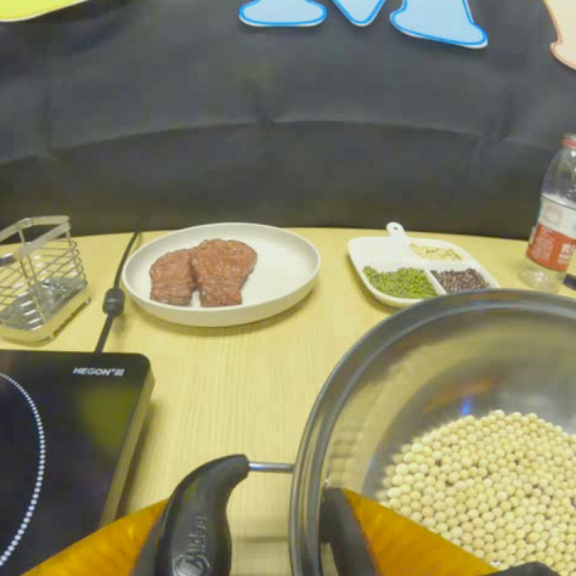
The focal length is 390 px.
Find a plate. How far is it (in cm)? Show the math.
Position in the image: (281, 269)
Opposite edges: (123, 274), (316, 274)
Apparent size = 316 - 123 = 193 px
Actual size ≈ 22.1 cm
Distance = focal length * actual size / apparent size = 390 * 22.1 / 193 = 44.7 cm
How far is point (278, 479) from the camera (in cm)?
23.3
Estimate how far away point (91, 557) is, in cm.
9.1
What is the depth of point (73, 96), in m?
0.440
